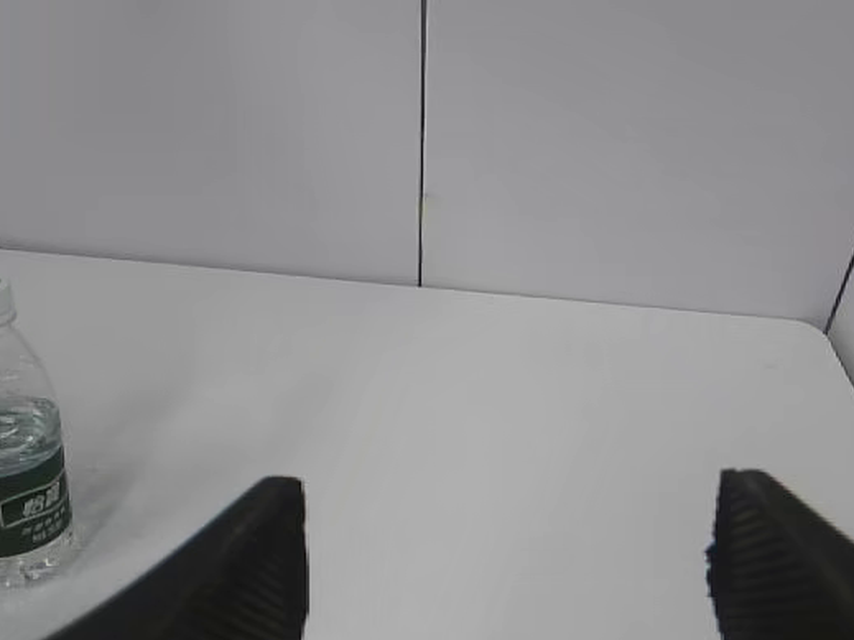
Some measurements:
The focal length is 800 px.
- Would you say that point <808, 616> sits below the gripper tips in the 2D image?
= yes
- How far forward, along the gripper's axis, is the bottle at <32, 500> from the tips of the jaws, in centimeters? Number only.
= 26.2
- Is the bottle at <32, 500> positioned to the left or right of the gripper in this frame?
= left
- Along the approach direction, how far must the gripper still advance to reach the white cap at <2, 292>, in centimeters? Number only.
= 28.2
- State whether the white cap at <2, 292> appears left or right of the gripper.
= left
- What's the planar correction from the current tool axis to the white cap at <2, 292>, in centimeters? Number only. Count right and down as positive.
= -24.4, 5.8
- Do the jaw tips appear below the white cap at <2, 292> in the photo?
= yes
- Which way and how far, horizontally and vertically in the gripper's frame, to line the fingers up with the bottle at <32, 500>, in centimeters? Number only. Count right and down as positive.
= -24.6, 16.5
